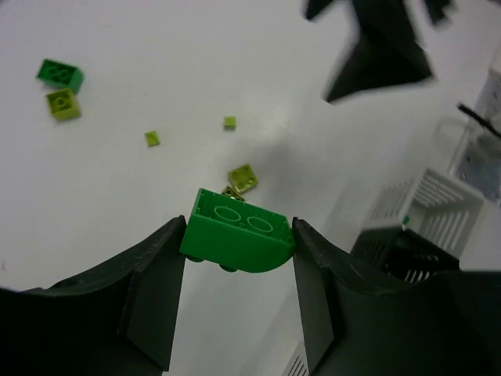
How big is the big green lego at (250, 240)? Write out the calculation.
True span ~ 4.6 cm
Endpoints: (189, 220), (292, 255)
Span in the image = sqrt((292 - 189)**2 + (255 - 220)**2) = 109 px
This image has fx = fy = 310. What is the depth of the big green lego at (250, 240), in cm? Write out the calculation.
Depth = focal length * true span / span in the image = 310 * 4.6 / 109 = 13.1 cm
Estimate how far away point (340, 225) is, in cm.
42.7
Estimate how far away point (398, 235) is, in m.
0.323
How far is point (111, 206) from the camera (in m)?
0.408
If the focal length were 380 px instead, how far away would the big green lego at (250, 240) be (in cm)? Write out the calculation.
Depth = focal length * true span / span in the image = 380 * 4.6 / 109 = 16.0 cm
